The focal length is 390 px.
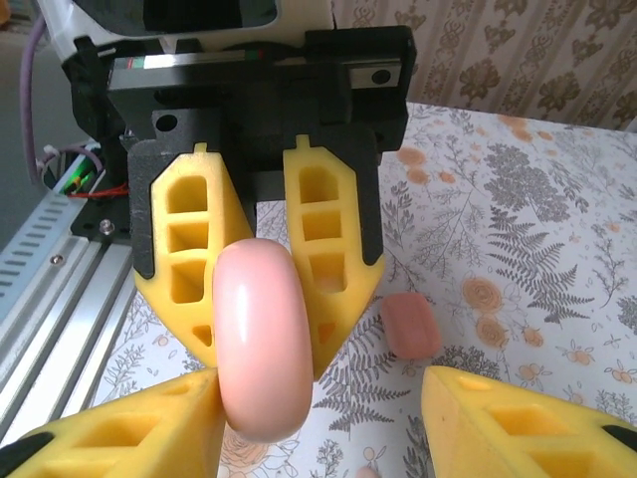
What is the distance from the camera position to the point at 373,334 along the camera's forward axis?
33.8cm

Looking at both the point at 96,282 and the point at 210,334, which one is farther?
the point at 96,282

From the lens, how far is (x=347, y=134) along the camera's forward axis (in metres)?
0.107

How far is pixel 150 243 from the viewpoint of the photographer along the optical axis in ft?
0.341

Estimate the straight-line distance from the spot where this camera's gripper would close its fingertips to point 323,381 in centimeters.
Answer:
22.7

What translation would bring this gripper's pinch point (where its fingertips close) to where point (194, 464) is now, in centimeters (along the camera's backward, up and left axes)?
(2.2, -0.6, 2.5)

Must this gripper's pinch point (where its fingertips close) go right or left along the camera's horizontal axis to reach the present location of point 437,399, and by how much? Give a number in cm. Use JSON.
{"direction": "right", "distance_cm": 2.4}

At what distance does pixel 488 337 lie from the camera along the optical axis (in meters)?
0.349

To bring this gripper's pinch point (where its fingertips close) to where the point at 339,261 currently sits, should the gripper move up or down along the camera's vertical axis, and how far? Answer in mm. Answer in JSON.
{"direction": "up", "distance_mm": 29}

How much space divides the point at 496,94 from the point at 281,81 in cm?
67.6

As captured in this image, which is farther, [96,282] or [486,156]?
[486,156]

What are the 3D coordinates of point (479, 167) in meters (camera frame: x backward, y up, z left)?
(-0.518, 0.095, -0.211)

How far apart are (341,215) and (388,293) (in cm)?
27.7

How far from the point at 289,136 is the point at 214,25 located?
32mm

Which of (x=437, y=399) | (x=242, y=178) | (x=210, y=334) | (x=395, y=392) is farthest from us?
(x=395, y=392)

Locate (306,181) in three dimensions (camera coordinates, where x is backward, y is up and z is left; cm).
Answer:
(-10.9, 1.6, 0.4)

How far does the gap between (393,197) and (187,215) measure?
37.7 cm

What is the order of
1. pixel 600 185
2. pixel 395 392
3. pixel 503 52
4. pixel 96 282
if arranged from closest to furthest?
pixel 395 392 → pixel 96 282 → pixel 600 185 → pixel 503 52

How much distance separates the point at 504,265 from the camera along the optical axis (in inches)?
16.05

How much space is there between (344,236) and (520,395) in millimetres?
54

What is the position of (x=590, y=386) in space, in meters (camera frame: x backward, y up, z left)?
(-0.328, -0.126, -0.230)

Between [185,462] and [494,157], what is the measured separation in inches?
22.03

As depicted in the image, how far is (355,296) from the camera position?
0.103 m

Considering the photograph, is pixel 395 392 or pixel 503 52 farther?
pixel 503 52

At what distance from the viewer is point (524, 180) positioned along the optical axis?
51.1 centimetres

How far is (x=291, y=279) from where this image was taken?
0.093 m

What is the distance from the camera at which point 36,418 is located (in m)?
0.267
